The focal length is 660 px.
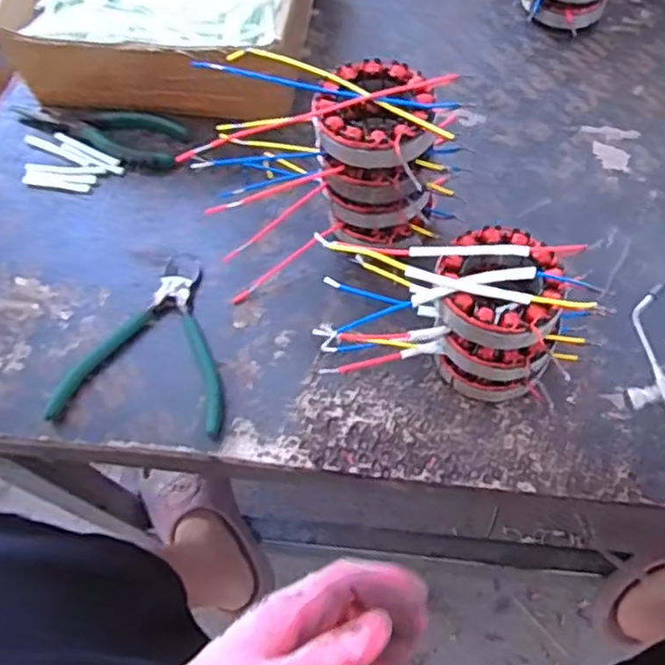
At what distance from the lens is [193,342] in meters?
0.524

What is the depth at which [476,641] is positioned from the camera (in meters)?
0.916

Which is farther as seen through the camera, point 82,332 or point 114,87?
point 114,87

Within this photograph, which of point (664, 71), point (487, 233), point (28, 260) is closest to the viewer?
point (487, 233)

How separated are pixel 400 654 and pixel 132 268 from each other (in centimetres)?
35.7

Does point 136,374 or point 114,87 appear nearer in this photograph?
point 136,374

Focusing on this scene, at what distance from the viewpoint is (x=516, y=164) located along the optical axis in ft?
1.950

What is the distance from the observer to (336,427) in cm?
48.6

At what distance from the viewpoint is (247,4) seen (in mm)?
603

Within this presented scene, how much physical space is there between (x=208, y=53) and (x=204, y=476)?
48.0 cm

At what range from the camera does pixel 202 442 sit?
49.3cm

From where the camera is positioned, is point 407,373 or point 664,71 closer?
point 407,373

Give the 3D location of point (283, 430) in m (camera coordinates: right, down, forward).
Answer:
(-0.032, 0.071, 0.486)

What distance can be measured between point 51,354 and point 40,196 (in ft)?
0.510

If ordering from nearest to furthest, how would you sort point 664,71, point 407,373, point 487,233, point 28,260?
1. point 487,233
2. point 407,373
3. point 28,260
4. point 664,71

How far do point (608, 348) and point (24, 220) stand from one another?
1.625 ft

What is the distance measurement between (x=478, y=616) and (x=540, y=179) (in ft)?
2.139

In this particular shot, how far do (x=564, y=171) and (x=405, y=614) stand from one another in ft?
1.375

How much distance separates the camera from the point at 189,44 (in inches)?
22.79

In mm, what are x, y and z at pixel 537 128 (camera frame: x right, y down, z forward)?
(201, -198, 613)

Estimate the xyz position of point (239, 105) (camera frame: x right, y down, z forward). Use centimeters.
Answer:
(-8.2, -21.3, 62.8)

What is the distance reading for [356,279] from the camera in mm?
541

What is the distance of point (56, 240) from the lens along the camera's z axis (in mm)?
579
